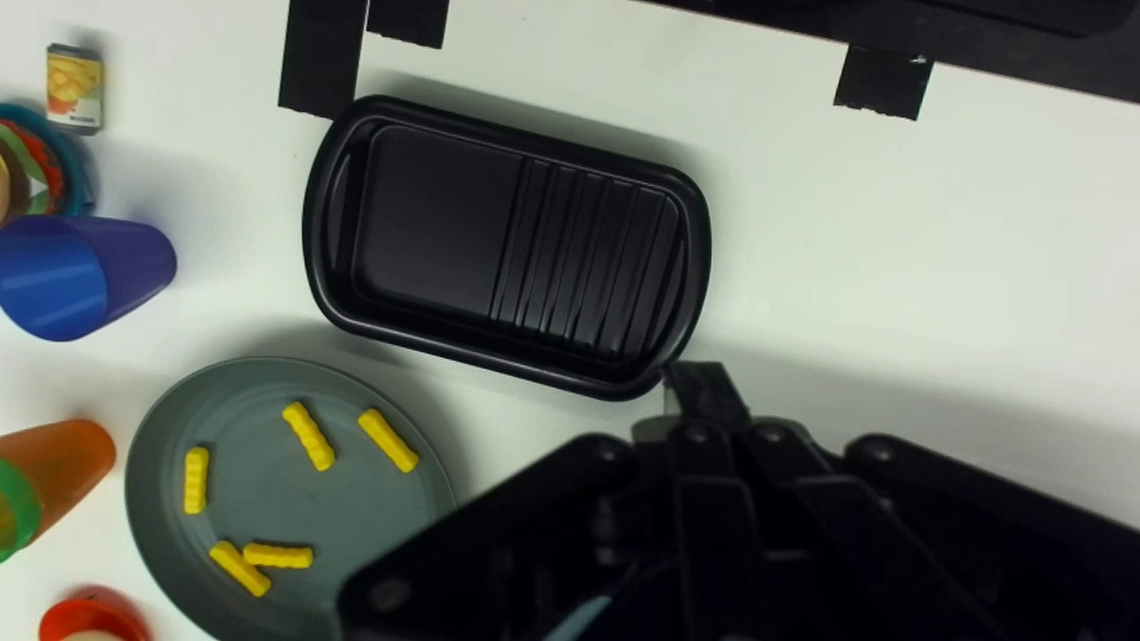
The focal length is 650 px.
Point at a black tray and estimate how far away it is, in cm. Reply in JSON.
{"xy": [508, 243], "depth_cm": 43.8}
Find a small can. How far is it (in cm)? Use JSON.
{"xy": [73, 63], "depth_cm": 42.3}
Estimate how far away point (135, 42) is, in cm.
43.4
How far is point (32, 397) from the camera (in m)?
0.507
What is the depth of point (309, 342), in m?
0.471
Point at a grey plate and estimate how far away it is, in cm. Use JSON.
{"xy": [346, 510], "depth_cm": 49.7}
